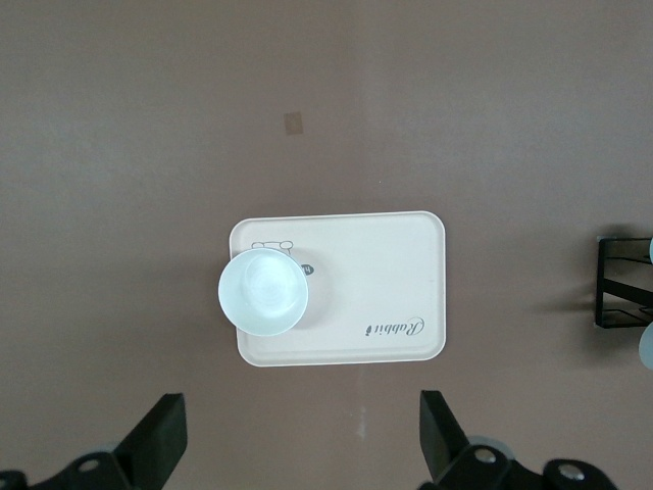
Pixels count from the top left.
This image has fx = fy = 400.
viewer distance to point (482,216): 56cm
point (88,72) distance from viewpoint: 54cm
distance from point (565,404) to point (497,70): 50cm
viewer distance to point (440,23): 53cm
spatial distance point (328,125) to point (345,297): 25cm
